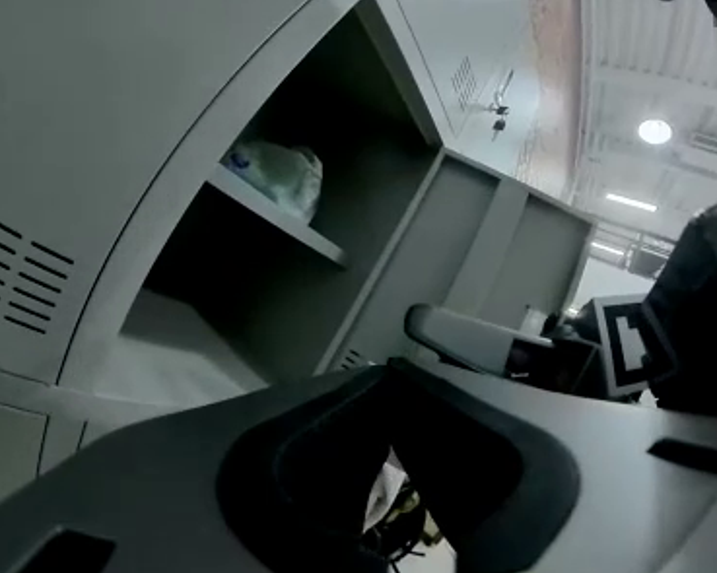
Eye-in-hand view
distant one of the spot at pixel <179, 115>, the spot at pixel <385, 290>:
the spot at pixel <385, 290>
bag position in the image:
<280, 175>
